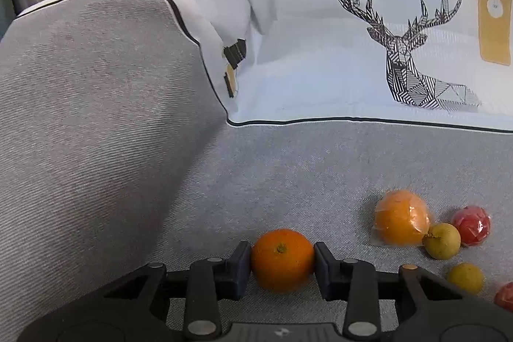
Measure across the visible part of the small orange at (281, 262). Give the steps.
True size: about 3.5 cm
Edge pixels: (279, 292), (284, 229)
Size in the image = sqrt((284 - 279)^2 + (292 - 229)^2) = 63 px
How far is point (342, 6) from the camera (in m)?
0.27
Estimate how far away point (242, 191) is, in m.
0.22
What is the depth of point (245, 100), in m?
0.29
